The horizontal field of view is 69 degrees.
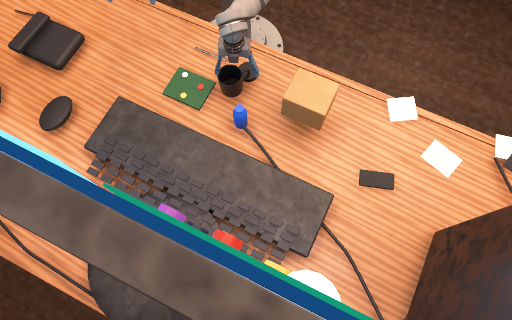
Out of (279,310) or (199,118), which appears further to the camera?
(199,118)

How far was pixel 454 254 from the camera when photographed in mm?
1015

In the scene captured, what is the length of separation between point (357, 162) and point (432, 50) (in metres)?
1.45

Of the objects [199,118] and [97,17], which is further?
[97,17]

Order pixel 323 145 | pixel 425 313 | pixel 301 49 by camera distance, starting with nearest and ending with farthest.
pixel 425 313 < pixel 323 145 < pixel 301 49

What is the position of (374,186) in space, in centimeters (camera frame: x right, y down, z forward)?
(40.4, 9.0, 127.9)

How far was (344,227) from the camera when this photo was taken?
124.4 centimetres

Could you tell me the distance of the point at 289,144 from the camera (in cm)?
134.6

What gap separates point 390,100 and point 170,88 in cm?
82.2

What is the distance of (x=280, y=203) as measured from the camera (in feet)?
4.07

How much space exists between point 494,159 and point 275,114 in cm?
77.8

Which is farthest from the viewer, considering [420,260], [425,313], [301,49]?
[301,49]

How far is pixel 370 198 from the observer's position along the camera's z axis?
1276mm

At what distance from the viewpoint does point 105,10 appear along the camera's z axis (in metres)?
1.56

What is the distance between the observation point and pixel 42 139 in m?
1.36

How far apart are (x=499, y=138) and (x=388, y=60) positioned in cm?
112.9

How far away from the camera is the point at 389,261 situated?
1206mm

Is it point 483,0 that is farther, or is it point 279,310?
point 483,0

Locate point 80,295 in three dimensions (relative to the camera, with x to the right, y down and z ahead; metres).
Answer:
(-0.553, 0.427, 1.182)

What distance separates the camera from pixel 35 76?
1453mm

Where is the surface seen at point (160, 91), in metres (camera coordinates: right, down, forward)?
(-0.363, -0.260, 1.425)

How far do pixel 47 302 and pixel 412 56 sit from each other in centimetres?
246.9

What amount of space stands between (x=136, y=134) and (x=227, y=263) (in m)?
1.09
